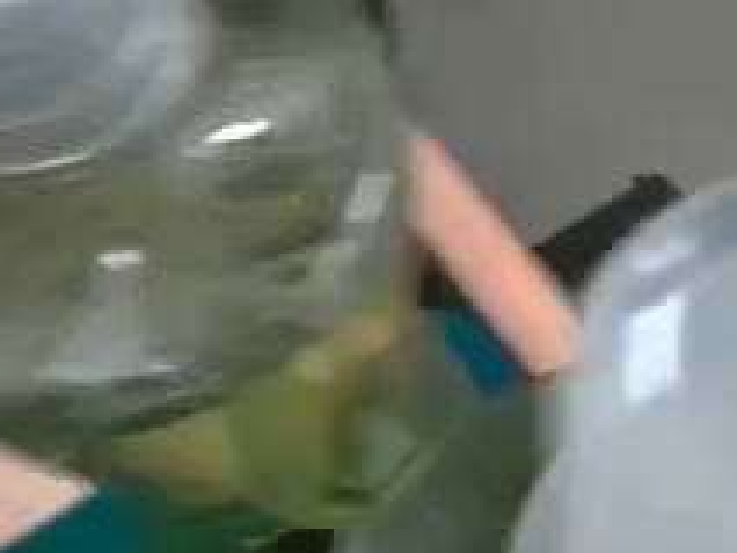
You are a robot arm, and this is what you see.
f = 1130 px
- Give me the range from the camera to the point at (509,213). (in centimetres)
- roughly 139.0 centimetres
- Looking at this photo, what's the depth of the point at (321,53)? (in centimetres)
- roughly 11.5 centimetres
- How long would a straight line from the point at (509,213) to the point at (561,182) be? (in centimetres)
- roughly 7.9 centimetres
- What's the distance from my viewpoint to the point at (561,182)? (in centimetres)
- roughly 140.1 centimetres
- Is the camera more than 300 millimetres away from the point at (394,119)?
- no
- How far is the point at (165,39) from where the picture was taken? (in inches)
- roughly 4.0 inches
